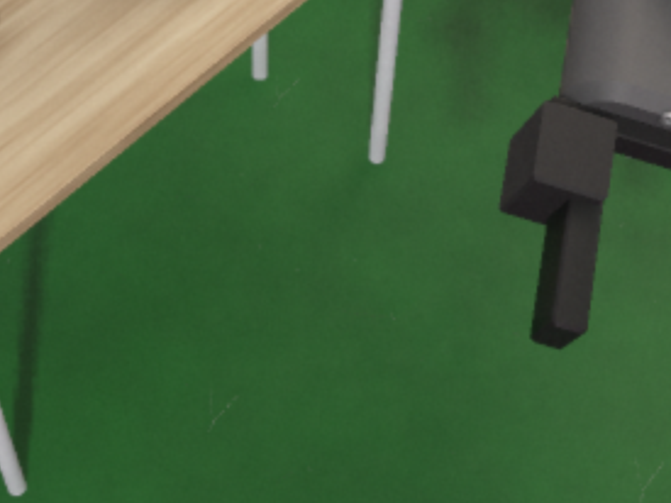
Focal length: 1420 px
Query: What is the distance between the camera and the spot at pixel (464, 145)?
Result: 659 millimeters.
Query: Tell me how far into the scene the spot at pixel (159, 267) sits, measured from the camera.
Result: 617 millimeters.
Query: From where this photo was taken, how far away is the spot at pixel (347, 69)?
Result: 681 millimeters.
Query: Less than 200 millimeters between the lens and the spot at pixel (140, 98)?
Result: No.
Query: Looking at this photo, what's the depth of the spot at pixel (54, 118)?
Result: 446 millimeters.
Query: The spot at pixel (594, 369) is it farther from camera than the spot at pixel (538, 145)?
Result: Yes.
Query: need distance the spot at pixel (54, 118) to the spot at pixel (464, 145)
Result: 259 millimeters.
